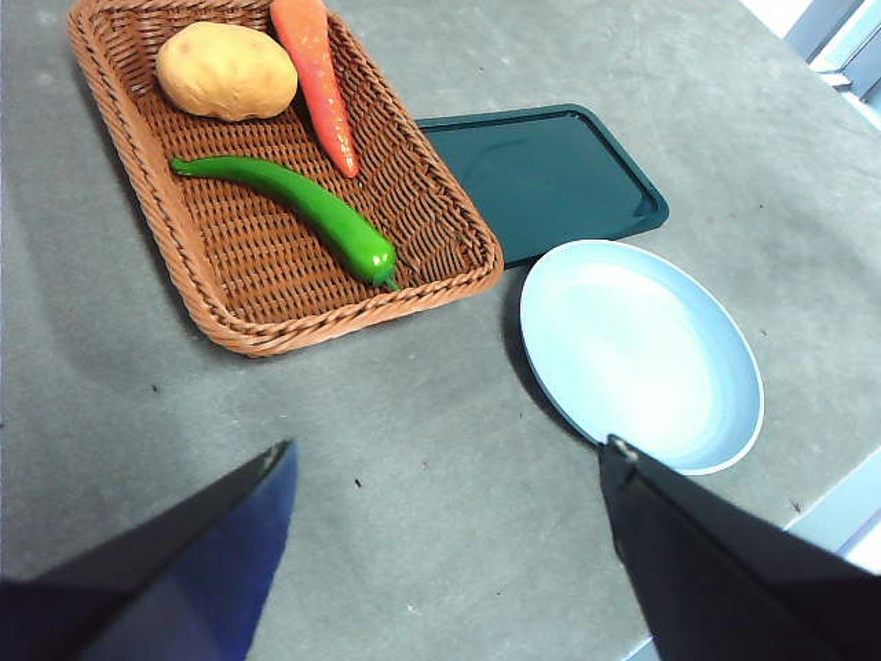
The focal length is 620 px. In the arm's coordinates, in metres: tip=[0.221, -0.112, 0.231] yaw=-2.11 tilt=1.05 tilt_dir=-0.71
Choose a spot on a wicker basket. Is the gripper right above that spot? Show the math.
Wicker basket: at (222, 307)
Going straight down, the gripper lands: below the image
Offset right in the image ≈ -0.075 m
Offset up in the image ≈ 0.141 m
Image right, in the arm's axes = (cos(yaw), sin(yaw)) = (cos(-2.11), sin(-2.11)) = (-0.513, -0.858)
Image up, in the arm's axes = (-sin(yaw), cos(yaw)) = (0.858, -0.513)
Move = offset right * image right + offset up * image up = -0.075 * (-0.513, -0.858) + 0.141 * (0.858, -0.513) = (0.159, -0.008) m
New position = tip + move = (0.221, -0.112) + (0.159, -0.008) = (0.380, -0.120) m
Length of the move = sqrt(0.159^2 + (-0.008)^2) = 0.159 m
Lined up (within 0.02 m)? 0.159 >= 0.02, so no
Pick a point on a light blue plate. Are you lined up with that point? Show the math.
Light blue plate: at (640, 355)
Going straight down, the gripper lands: below the image
Offset right in the image ≈ 0.219 m
Offset up in the image ≈ 0.222 m
Image right, in the arm's axes = (cos(yaw), sin(yaw)) = (cos(-2.11), sin(-2.11)) = (-0.513, -0.858)
Image up, in the arm's axes = (-sin(yaw), cos(yaw)) = (0.858, -0.513)
Move = offset right * image right + offset up * image up = 0.219 * (-0.513, -0.858) + 0.222 * (0.858, -0.513) = (0.078, -0.302) m
New position = tip + move = (0.221, -0.112) + (0.078, -0.302) = (0.299, -0.414) m
Length of the move = sqrt(0.078^2 + (-0.302)^2) = 0.312 m
Lined up (within 0.02 m)? 0.312 >= 0.02, so no
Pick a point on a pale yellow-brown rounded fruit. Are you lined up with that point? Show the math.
Pale yellow-brown rounded fruit: at (227, 70)
Going straight down, the gripper lands: below the image
Offset right in the image ≈ -0.113 m
Offset up in the image ≈ 0.335 m
Image right, in the arm's axes = (cos(yaw), sin(yaw)) = (cos(-2.11), sin(-2.11)) = (-0.513, -0.858)
Image up, in the arm's axes = (-sin(yaw), cos(yaw)) = (0.858, -0.513)
Move = offset right * image right + offset up * image up = -0.113 * (-0.513, -0.858) + 0.335 * (0.858, -0.513) = (0.345, -0.075) m
New position = tip + move = (0.221, -0.112) + (0.345, -0.075) = (0.566, -0.187) m
Length of the move = sqrt(0.345^2 + (-0.075)^2) = 0.353 m
Lined up (within 0.02 m)? 0.353 >= 0.02, so no
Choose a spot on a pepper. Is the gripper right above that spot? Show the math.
Pepper: at (322, 210)
Going straight down, the gripper lands: below the image
Offset right in the image ≈ -0.036 m
Offset up in the image ≈ 0.255 m
Image right, in the arm's axes = (cos(yaw), sin(yaw)) = (cos(-2.11), sin(-2.11)) = (-0.513, -0.858)
Image up, in the arm's axes = (-sin(yaw), cos(yaw)) = (0.858, -0.513)
Move = offset right * image right + offset up * image up = -0.036 * (-0.513, -0.858) + 0.255 * (0.858, -0.513) = (0.237, -0.100) m
New position = tip + move = (0.221, -0.112) + (0.237, -0.100) = (0.458, -0.212) m
Length of the move = sqrt(0.237^2 + (-0.100)^2) = 0.257 m
Lined up (within 0.02 m)? 0.257 >= 0.02, so no
